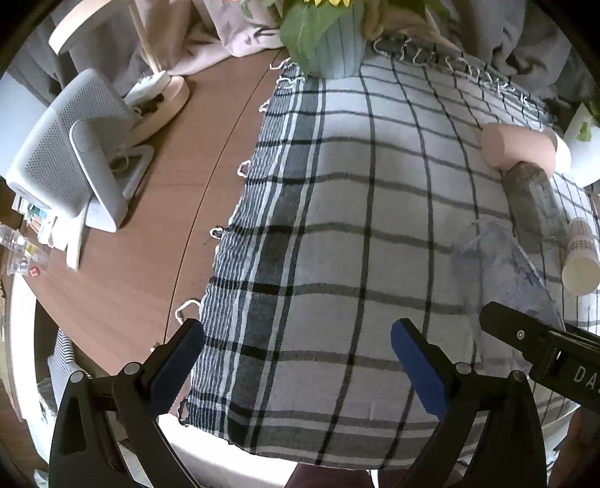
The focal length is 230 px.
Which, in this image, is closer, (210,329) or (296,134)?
(210,329)

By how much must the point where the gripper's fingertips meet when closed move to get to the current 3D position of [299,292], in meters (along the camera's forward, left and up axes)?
(0.052, -0.002, 0.005)

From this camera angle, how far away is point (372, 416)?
0.145 meters

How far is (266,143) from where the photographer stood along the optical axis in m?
0.234

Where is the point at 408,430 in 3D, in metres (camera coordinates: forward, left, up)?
(0.135, -0.094, -0.148)

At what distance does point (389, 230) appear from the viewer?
189mm

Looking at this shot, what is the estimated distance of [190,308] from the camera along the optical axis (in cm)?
19.4

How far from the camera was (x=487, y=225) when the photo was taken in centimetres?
17.7

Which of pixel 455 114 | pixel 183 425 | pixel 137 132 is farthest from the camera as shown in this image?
pixel 137 132

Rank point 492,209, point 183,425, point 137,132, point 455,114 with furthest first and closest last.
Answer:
1. point 137,132
2. point 455,114
3. point 492,209
4. point 183,425

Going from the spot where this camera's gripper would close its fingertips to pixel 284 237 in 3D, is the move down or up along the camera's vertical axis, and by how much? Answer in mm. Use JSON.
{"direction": "up", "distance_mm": 49}

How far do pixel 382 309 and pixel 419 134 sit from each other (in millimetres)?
208

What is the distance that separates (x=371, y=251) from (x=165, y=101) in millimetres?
376

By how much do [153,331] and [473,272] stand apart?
0.316 metres

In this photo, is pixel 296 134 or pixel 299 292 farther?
pixel 296 134

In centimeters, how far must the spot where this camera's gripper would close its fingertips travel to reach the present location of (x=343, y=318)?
5.7

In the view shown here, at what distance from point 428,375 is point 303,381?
0.384 ft

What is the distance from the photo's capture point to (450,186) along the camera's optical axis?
19.4cm

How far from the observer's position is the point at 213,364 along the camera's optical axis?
6.84 inches

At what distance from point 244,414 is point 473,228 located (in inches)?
10.75

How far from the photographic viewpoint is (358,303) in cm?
17.5

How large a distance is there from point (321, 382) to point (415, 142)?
26.0cm

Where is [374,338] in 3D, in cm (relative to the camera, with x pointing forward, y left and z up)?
(16.5, -6.0, -6.5)

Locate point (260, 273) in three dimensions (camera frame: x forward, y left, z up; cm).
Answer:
(19.1, 3.1, -1.6)

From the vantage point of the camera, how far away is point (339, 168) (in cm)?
21.1

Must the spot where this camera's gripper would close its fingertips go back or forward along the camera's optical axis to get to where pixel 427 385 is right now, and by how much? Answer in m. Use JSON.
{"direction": "back", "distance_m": 0.064}

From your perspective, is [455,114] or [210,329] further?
[455,114]
